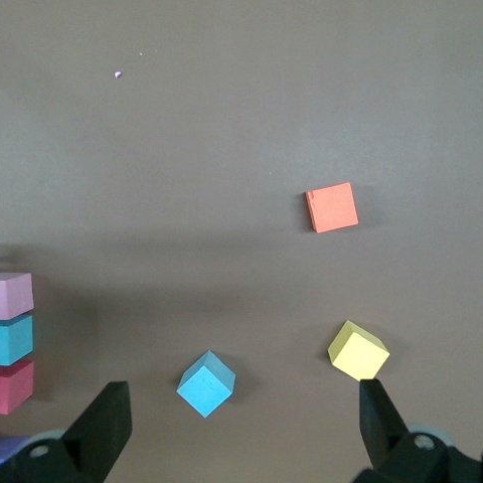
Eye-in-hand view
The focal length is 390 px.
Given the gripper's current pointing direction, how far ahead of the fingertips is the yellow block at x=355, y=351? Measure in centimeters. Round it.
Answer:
Roughly 39 centimeters
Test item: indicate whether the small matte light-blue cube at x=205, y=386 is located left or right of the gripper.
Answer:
Left
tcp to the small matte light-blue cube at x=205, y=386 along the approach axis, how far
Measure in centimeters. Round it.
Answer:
Roughly 39 centimeters
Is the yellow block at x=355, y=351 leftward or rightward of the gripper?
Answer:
Right
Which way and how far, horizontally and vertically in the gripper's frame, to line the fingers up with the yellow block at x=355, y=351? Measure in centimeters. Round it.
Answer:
Right by 14 centimeters, down by 14 centimeters
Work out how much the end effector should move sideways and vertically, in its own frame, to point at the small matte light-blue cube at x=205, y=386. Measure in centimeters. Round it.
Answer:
Left by 8 centimeters, down by 20 centimeters
